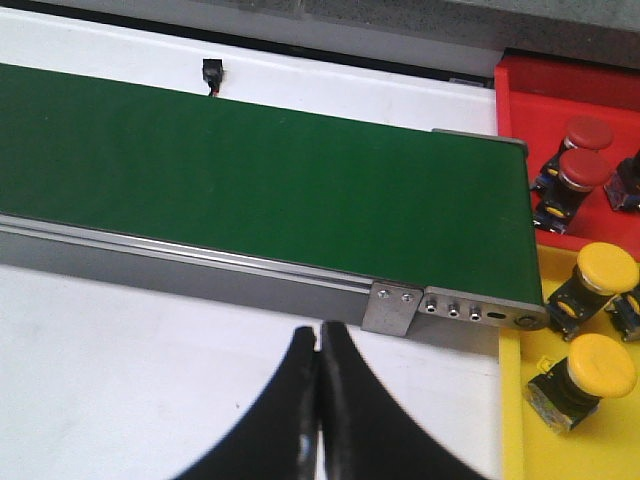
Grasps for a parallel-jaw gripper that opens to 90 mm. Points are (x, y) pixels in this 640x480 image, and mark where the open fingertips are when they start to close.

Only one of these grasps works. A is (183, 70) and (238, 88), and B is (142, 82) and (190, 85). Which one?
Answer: A

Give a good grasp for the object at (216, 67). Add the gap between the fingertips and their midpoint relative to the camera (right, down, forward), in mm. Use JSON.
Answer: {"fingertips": [[194, 76], [232, 77]], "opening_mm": 41, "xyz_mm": [-112, -164, 535]}

